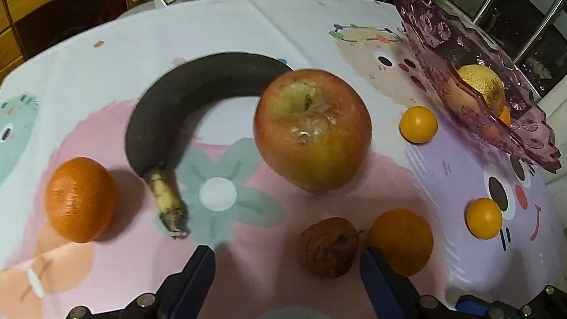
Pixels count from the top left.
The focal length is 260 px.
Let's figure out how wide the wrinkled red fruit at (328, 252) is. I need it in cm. Around 2.9 centimetres.
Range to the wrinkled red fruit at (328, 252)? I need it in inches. Around 4.6 inches.
